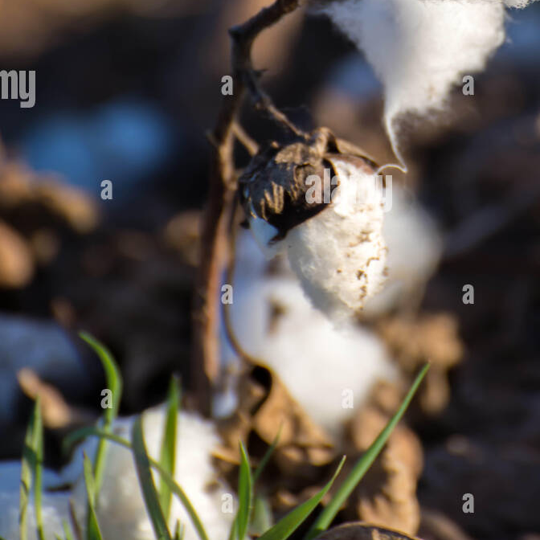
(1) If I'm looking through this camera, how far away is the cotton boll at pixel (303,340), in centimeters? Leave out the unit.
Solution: 39.3
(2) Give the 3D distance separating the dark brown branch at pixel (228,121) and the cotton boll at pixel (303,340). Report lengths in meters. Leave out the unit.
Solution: 0.102
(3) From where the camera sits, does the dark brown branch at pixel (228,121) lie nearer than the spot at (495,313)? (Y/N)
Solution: Y
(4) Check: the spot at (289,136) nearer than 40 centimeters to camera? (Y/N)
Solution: Y
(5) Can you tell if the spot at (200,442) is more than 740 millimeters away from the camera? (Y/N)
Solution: N
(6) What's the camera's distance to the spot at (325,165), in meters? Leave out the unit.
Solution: 0.287
